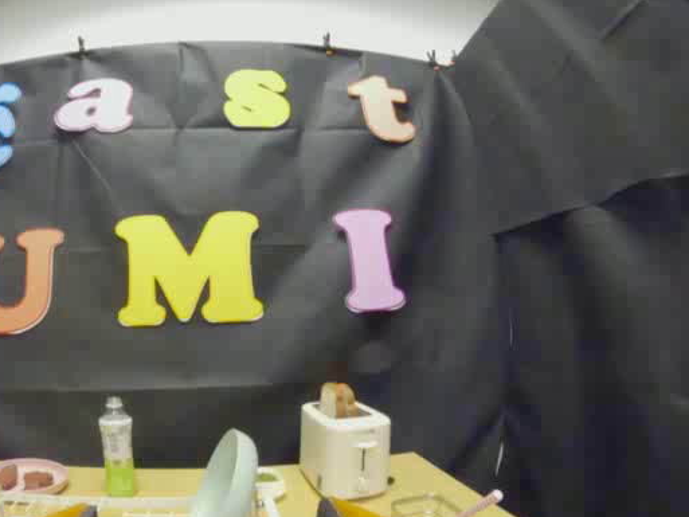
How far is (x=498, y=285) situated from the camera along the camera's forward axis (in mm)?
1219

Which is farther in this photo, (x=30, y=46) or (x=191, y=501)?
(x=30, y=46)

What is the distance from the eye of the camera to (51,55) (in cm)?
100.0

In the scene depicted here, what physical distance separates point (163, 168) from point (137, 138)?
0.131m

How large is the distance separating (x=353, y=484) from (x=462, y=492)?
20.1 centimetres

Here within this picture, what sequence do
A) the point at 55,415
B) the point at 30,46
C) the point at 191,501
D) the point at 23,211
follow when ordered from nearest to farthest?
the point at 191,501 < the point at 55,415 < the point at 23,211 < the point at 30,46

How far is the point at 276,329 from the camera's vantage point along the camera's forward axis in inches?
39.61

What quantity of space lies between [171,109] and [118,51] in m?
0.341

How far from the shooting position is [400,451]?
39.95 inches

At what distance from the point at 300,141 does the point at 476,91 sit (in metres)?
0.649

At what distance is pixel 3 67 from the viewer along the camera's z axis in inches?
36.46

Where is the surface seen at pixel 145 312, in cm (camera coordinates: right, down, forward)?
(-45.8, 13.6, 92.2)

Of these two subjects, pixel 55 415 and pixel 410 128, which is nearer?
pixel 55 415

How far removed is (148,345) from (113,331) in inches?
3.68

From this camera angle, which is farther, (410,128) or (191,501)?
(410,128)

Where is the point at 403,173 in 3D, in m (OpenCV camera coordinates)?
(0.182, -0.282, 1.234)

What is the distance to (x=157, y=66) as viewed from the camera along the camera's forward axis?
1102mm

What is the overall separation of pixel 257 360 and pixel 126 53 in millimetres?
1125

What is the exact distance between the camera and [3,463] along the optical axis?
56.9 cm

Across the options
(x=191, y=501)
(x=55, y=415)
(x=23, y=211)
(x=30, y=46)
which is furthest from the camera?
(x=30, y=46)

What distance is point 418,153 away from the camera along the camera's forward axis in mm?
1269

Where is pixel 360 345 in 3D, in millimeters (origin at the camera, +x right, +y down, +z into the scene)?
(44, 243, 1060)

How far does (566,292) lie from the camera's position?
96.7cm
